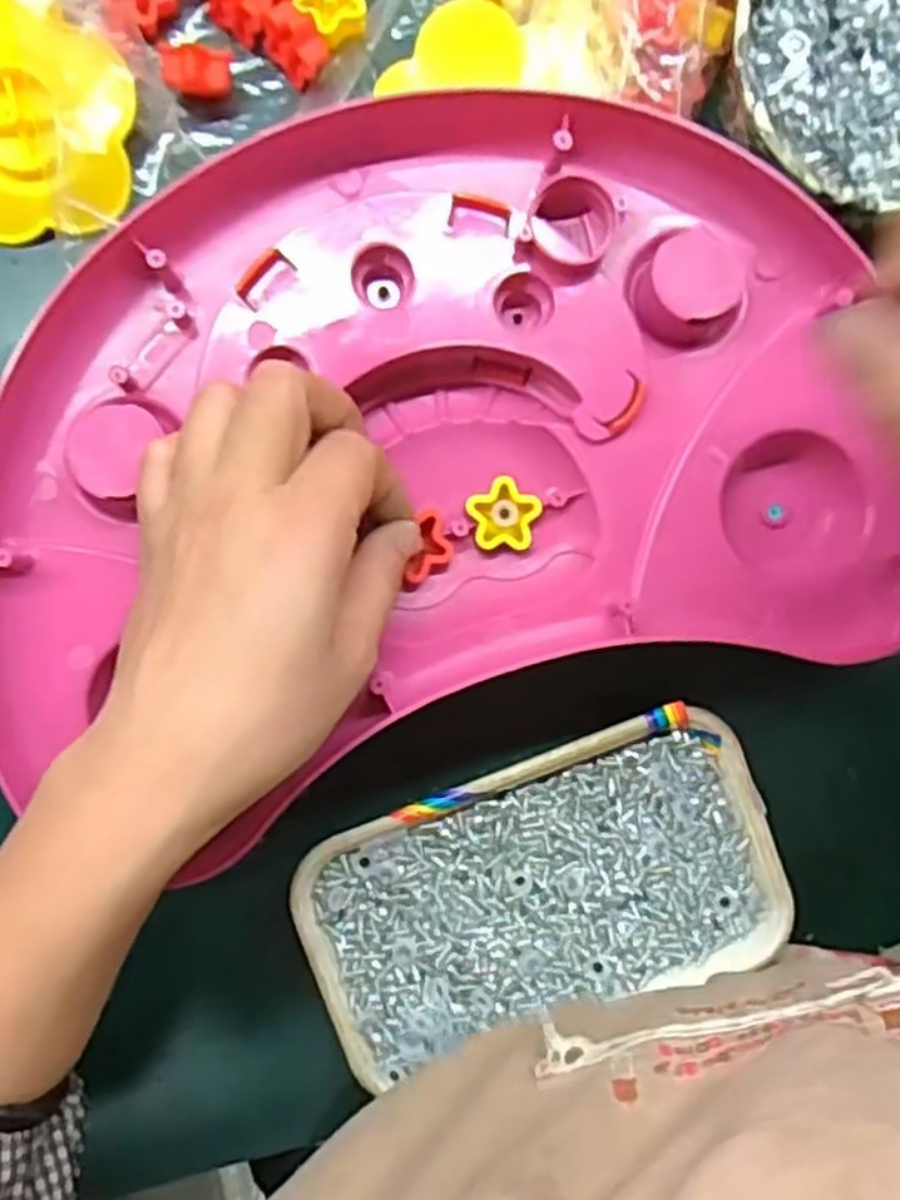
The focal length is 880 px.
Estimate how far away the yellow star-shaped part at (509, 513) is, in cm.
32.3
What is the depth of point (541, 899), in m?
0.330
